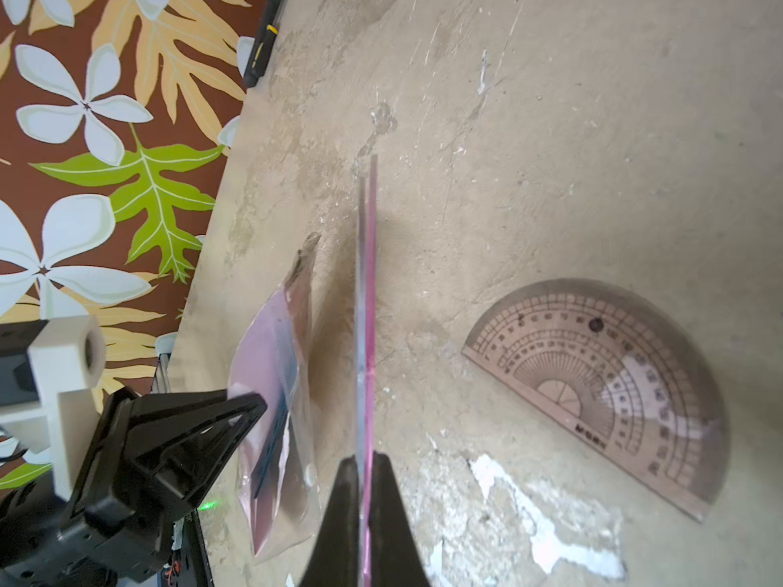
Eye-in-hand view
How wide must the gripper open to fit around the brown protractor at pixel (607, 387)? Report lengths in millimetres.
54
